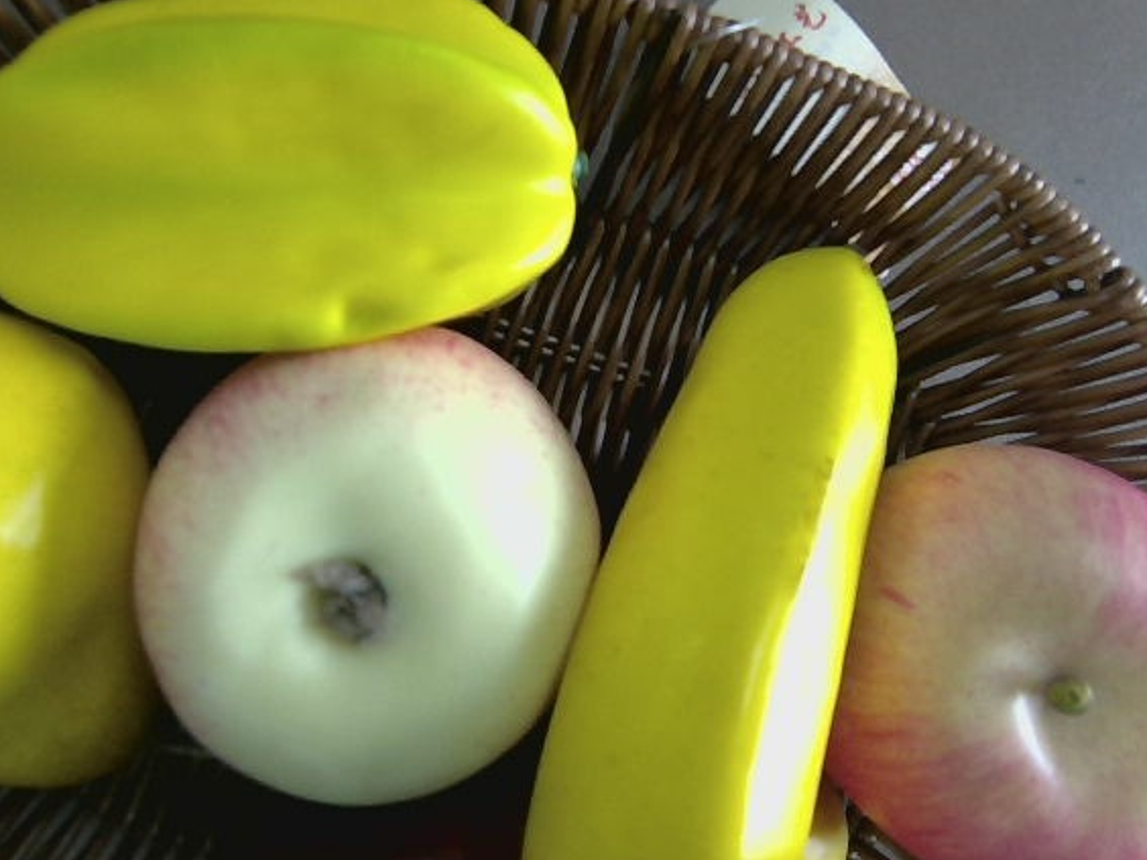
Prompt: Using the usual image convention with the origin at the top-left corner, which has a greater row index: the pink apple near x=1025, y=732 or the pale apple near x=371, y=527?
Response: the pink apple

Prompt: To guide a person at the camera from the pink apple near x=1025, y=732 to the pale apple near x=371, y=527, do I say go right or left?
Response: left

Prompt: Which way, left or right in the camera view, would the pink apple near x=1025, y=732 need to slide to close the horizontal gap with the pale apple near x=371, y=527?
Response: left

